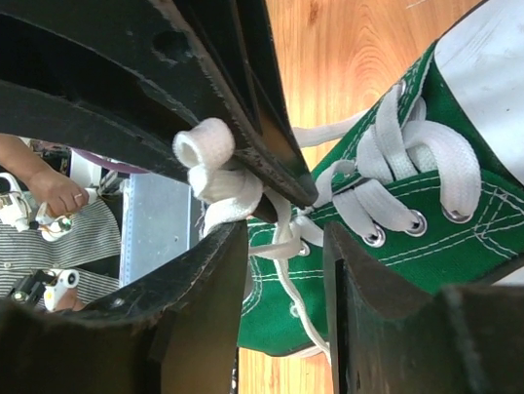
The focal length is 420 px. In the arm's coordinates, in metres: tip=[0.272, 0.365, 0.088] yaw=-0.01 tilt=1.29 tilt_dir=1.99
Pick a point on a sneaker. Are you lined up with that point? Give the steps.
Sneaker: at (515, 155)
Going straight down, the gripper lands at: (424, 231)
Gap right in the picture ≈ 0.068 m
Gap up in the picture ≈ 0.017 m
Picture right, in the arm's axes = (cos(yaw), sin(yaw)) = (cos(-0.01), sin(-0.01)) = (1.000, -0.010)
Picture up, in the arm's axes = (-sin(yaw), cos(yaw)) = (0.010, 1.000)
Move = gap right × picture right + gap up × picture up = 0.068 × (1.000, -0.010) + 0.017 × (0.010, 1.000) = (0.068, 0.016) m
Target = tip + move = (0.272, 0.365) + (0.068, 0.016) = (0.340, 0.381) m
Length of the move = √(0.068² + 0.016²) = 0.070 m
Lined up (within 0.02 m)? 0.070 ≥ 0.02, so no
